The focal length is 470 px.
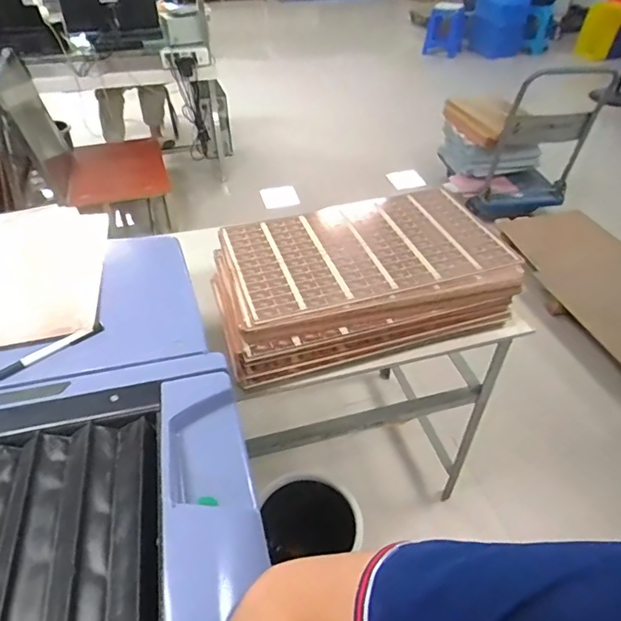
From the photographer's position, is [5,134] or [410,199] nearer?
[410,199]

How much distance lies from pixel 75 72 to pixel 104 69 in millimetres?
148

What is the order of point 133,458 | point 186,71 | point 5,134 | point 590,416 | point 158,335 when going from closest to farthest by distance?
point 133,458
point 158,335
point 590,416
point 5,134
point 186,71

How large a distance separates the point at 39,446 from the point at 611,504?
1.808 meters

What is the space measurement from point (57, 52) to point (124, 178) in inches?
24.39

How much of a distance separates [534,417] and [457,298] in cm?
96.8

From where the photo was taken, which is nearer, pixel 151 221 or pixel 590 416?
pixel 590 416

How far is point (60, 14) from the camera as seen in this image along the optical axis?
2.104 metres

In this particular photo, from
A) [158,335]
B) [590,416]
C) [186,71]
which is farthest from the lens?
[186,71]

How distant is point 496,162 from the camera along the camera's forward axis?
236.7 cm

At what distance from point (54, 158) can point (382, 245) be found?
2028mm

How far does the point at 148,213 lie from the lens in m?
2.411

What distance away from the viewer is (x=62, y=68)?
7.273 feet

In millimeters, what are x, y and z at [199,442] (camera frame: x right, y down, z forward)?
(-117, 140, 498)

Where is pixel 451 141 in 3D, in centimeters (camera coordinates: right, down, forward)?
(76.2, -91.5, 254.1)

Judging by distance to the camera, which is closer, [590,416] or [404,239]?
[404,239]

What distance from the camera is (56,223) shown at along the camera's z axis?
77.0 centimetres

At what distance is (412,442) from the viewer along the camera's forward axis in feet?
4.554

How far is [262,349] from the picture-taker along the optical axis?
0.772 metres

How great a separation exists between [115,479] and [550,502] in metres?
1.660

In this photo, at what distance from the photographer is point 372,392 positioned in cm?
168.7

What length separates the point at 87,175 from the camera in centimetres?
232.4

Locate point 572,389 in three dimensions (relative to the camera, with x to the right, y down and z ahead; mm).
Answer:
(869, 261, 1554)
